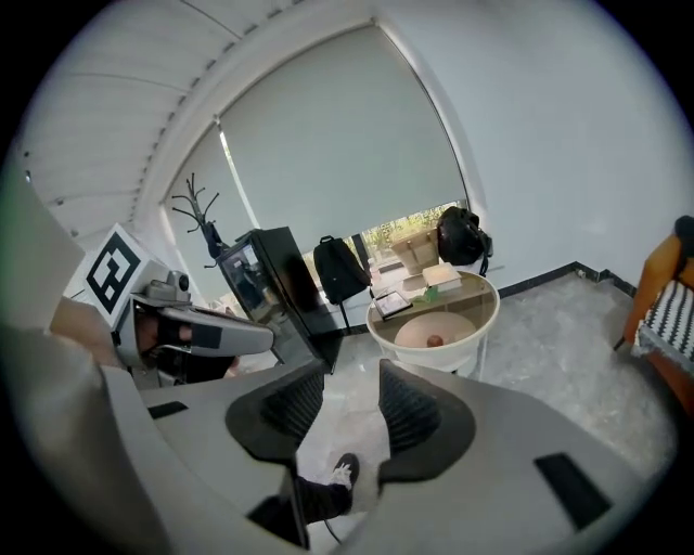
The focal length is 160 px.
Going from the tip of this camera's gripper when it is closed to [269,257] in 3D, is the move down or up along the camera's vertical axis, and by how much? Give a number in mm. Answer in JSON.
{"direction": "up", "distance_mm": 181}

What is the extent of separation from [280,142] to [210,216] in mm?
1188

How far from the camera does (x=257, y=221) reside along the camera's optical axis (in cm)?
143.4

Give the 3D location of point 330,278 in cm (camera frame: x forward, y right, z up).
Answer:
(124.6, -16.4, 1.0)

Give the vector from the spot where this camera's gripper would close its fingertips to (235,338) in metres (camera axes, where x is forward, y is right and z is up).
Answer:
(0.024, -0.101, -0.002)

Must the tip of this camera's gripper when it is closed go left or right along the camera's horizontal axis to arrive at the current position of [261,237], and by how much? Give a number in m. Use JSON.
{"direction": "left", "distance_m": 0.517}

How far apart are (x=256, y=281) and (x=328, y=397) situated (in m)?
0.883

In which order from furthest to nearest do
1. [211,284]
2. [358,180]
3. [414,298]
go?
[211,284]
[358,180]
[414,298]

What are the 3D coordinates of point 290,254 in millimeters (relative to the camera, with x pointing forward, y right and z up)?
(1114, -435, 178)

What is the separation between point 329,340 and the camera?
126.3 centimetres

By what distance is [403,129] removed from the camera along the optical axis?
3.040 ft

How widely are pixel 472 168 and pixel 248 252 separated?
1503 millimetres

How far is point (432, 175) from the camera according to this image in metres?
1.026

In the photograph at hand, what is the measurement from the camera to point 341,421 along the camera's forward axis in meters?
0.766

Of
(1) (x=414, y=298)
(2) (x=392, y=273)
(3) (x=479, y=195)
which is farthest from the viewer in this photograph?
(2) (x=392, y=273)

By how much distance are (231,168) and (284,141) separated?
0.664m

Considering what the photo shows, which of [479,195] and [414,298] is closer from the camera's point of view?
[414,298]

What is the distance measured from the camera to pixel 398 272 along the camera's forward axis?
1329 mm

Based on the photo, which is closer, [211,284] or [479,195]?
[479,195]

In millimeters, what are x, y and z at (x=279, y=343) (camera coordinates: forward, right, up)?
(1105, -531, -468)

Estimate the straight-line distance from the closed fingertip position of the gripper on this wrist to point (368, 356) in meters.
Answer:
1.211

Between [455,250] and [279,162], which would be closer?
[455,250]

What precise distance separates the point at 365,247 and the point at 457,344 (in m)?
1.074

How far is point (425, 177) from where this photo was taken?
1.043m

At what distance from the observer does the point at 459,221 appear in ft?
2.826

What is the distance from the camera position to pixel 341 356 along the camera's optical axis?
1.292 m

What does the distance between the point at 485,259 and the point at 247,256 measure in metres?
1.504
